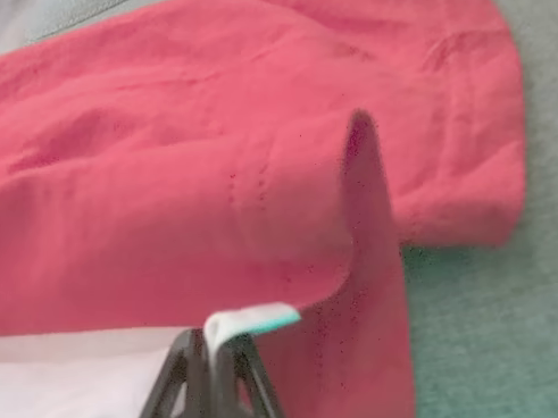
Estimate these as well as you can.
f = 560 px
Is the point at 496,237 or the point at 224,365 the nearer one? The point at 224,365.
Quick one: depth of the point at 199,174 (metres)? 0.105m.
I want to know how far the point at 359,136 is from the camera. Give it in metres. 0.102m.
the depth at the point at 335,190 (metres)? 0.095m.
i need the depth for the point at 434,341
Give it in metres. 0.113m.
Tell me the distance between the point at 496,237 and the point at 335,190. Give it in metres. 0.041m.
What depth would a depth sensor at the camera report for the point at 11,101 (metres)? 0.209m.
